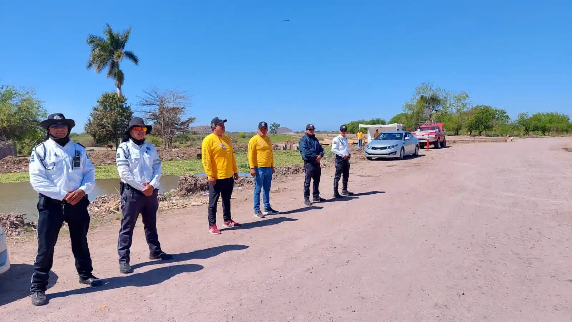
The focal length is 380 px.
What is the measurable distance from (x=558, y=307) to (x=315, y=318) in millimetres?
2364

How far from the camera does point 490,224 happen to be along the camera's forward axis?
677 cm

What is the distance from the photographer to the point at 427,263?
484 cm

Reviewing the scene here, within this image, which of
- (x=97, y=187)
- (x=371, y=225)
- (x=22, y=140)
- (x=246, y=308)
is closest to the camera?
(x=246, y=308)

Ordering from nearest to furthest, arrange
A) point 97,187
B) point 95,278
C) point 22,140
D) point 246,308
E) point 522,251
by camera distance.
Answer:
1. point 246,308
2. point 95,278
3. point 522,251
4. point 97,187
5. point 22,140

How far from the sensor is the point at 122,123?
40.2 m

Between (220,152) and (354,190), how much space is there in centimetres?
556

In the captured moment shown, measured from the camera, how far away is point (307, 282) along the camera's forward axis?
430 cm

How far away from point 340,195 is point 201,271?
18.4ft

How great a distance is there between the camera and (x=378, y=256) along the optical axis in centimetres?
513

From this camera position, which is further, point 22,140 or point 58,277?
point 22,140

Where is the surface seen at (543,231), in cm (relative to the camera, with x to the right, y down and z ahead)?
(430, 117, 627)

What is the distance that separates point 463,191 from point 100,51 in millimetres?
40884

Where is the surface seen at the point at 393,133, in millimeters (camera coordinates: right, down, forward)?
(6079, -1558, 21266)

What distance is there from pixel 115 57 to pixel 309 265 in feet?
138

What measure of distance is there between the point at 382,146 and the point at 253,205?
1301 centimetres

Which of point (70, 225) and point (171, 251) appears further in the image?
point (171, 251)

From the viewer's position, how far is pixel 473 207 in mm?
8180

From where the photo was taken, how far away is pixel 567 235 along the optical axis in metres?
5.98

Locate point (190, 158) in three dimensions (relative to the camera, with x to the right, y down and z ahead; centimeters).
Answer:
(-757, -23, 2962)

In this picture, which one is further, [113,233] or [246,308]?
[113,233]

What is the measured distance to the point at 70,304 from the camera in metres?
3.92

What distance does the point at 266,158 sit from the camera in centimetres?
771
